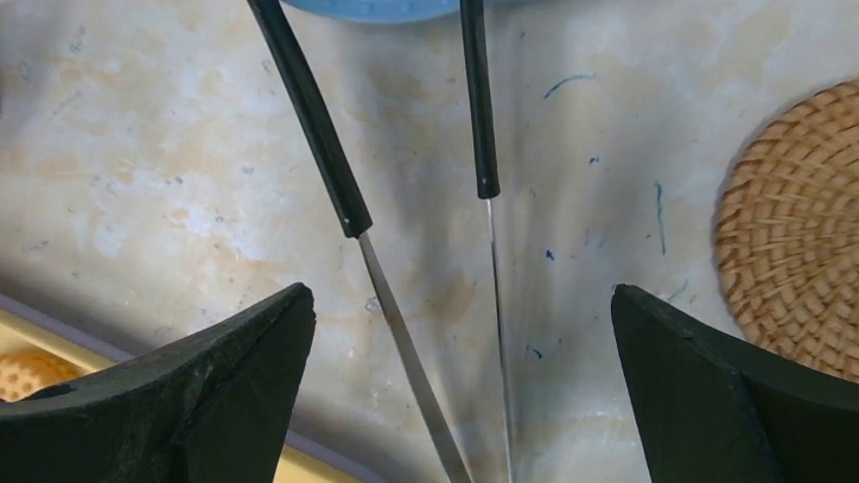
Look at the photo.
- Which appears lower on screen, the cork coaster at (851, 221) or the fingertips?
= the fingertips
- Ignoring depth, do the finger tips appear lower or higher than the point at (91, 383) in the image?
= higher
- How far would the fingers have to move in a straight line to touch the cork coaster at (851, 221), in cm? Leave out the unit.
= 12.4
